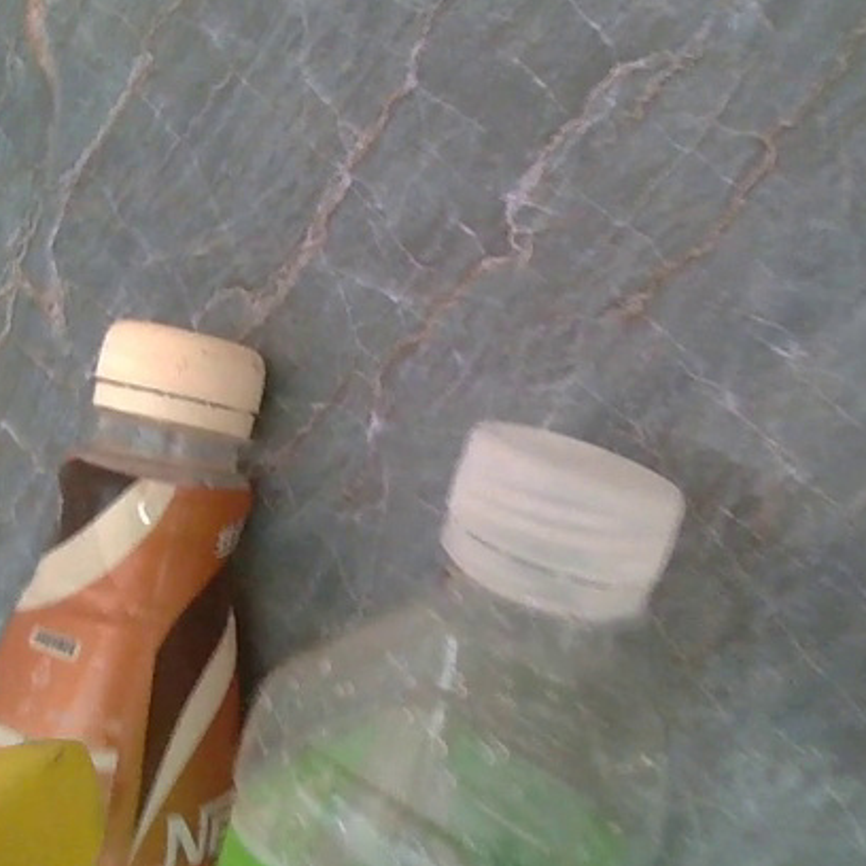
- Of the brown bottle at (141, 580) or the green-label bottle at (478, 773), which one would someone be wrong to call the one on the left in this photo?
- the green-label bottle
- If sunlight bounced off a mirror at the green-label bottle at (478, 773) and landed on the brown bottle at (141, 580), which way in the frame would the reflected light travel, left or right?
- left
